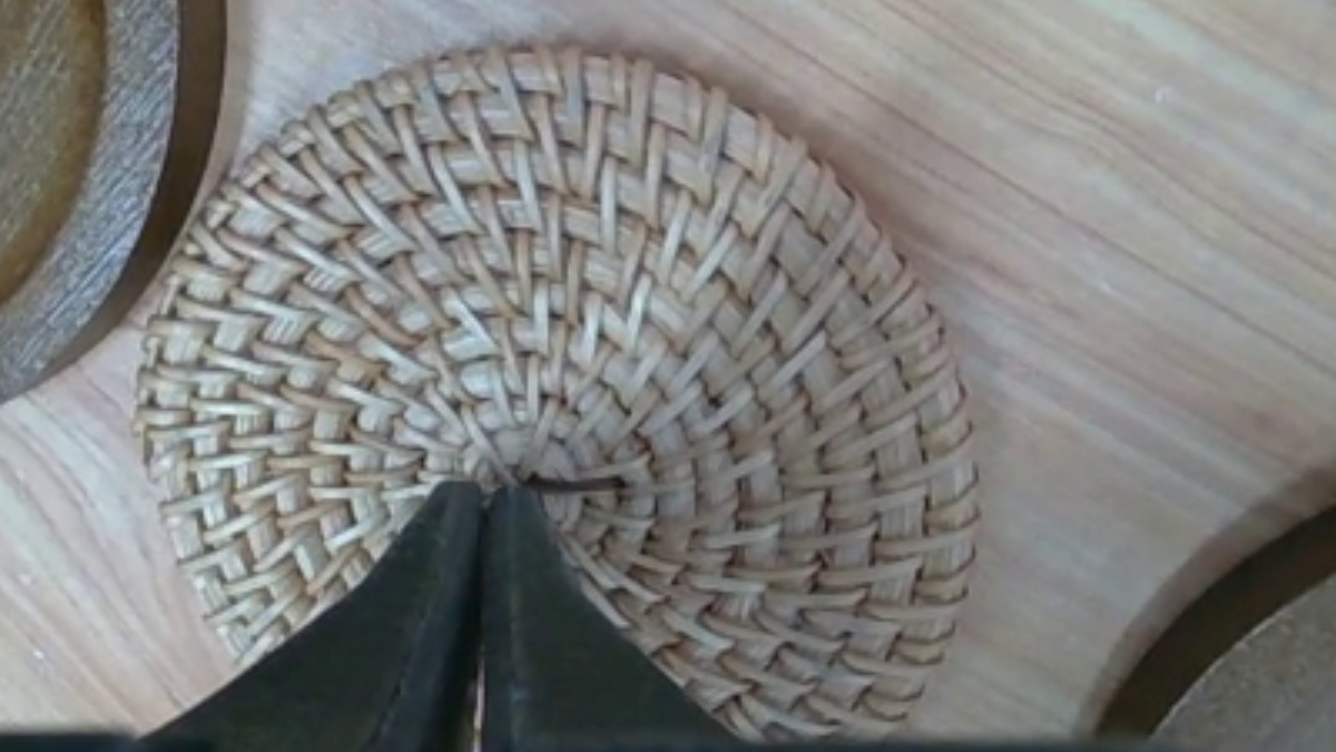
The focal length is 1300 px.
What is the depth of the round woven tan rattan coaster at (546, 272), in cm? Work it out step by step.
Actual span ≈ 9.3 cm
Edge pixels: (158, 314), (966, 441)
Span in pixels = sqrt((966 - 158)^2 + (441 - 314)^2) = 818 px
Depth = focal length * actual span / span in pixels = 1300 * 9.3 / 818 = 14.8 cm
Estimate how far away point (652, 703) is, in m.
0.09
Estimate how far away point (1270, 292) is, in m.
0.13
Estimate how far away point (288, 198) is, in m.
0.15
